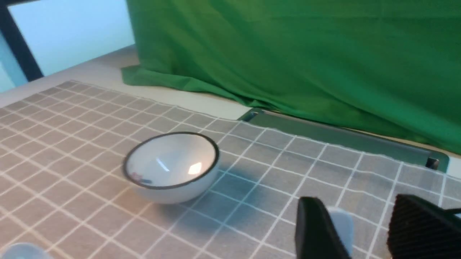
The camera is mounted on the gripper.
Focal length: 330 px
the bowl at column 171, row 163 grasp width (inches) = 4
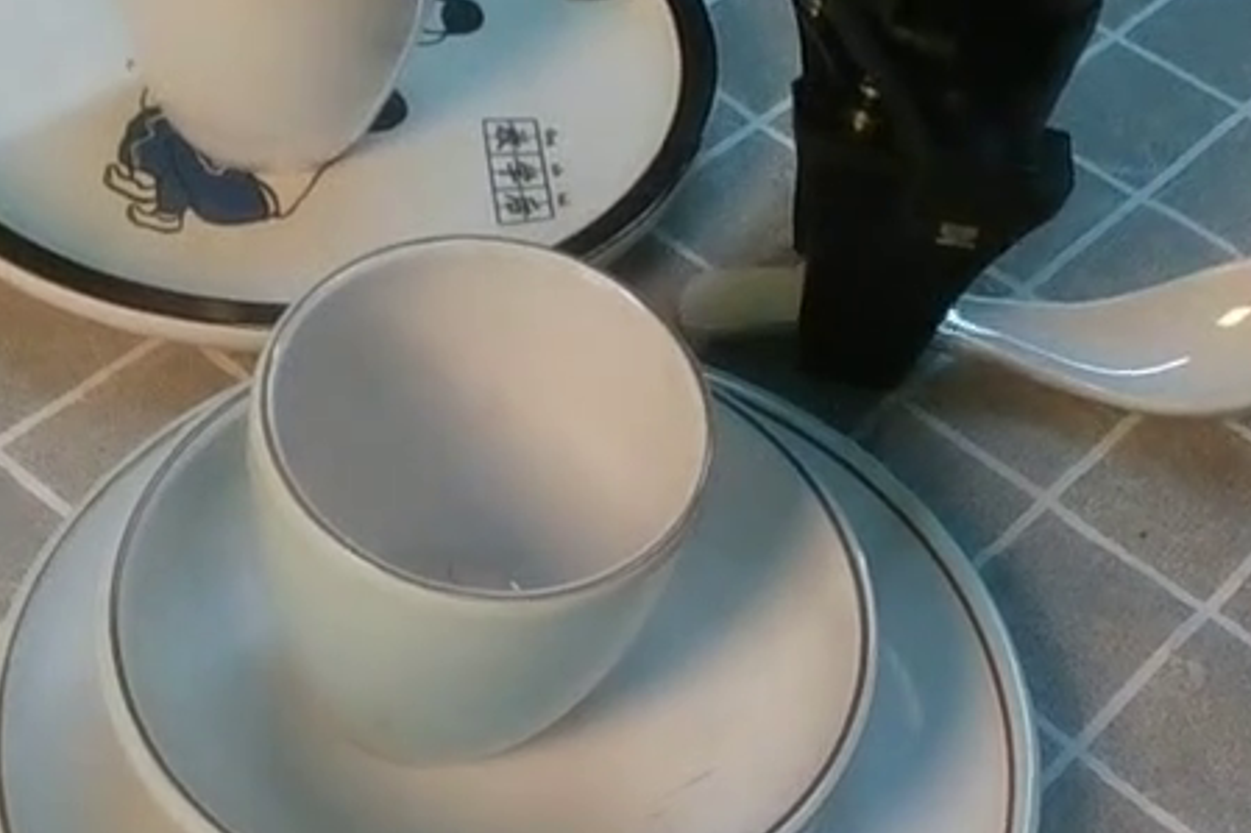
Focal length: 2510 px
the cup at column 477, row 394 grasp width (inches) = 3
